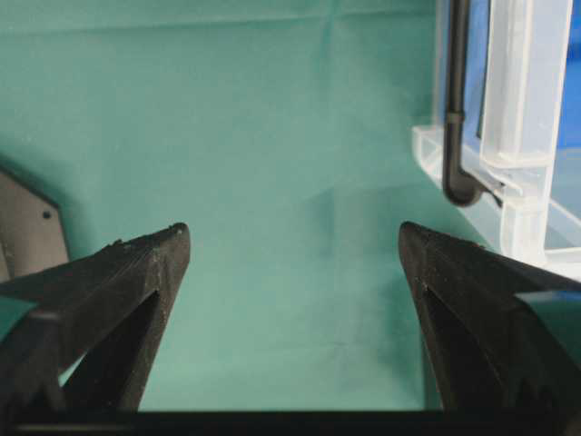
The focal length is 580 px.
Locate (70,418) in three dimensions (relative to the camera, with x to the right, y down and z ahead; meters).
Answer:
(-0.035, 0.034, 0.095)

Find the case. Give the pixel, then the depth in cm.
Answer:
(523, 136), 22.9 cm

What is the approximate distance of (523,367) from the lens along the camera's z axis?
0.296 ft

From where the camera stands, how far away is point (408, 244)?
0.14 meters

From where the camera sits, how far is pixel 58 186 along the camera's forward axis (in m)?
0.38

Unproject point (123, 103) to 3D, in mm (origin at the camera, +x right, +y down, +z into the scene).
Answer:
(-97, -69, 359)

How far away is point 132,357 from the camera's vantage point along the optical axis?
132 millimetres

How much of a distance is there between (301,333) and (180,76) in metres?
0.21

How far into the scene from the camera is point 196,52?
35.1 cm

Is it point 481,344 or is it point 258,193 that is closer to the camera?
point 481,344

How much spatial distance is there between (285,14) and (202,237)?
0.16 m

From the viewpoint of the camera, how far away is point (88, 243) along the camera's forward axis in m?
0.39

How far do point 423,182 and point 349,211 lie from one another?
0.05 m

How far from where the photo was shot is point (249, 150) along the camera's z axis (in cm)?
37.7

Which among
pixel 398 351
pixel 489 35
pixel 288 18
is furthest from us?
pixel 398 351

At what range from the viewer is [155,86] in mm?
356

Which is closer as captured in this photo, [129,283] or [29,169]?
[129,283]

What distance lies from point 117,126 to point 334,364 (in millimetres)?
242
